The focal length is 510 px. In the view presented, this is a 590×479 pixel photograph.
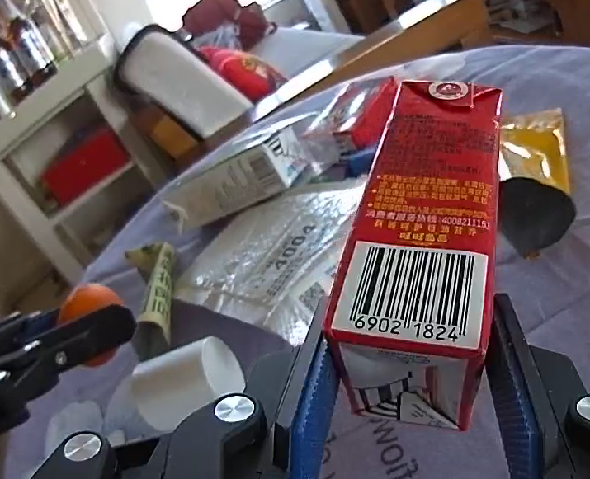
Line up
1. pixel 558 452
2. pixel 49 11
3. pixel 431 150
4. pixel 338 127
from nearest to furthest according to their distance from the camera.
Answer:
pixel 558 452 < pixel 431 150 < pixel 338 127 < pixel 49 11

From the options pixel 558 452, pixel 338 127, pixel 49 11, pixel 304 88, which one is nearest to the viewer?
pixel 558 452

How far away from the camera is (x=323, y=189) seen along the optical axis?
0.34 meters

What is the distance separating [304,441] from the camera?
83 mm

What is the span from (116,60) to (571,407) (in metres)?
1.18

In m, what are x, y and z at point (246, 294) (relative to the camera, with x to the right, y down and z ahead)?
(-0.028, 0.032, 0.292)

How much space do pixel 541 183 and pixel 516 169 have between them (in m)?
0.04

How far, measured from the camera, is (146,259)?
1.236 ft

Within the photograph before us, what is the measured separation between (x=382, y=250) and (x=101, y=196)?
1.59m

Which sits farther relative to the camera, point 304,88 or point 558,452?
point 304,88

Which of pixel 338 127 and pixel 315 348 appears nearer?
pixel 315 348

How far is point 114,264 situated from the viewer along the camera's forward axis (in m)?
0.47

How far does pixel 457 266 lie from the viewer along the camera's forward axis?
0.11m

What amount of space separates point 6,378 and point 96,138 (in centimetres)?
114.6

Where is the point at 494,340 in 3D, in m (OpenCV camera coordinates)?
(0.041, 0.022, 0.101)

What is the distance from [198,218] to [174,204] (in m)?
0.03

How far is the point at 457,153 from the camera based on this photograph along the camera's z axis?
12.8cm

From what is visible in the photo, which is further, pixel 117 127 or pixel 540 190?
pixel 117 127

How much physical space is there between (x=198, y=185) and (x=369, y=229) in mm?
296

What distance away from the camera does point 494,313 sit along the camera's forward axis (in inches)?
4.21

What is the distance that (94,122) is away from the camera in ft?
4.49

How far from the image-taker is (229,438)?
8.0 centimetres

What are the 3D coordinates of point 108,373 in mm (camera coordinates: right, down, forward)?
(-141, 99, 354)
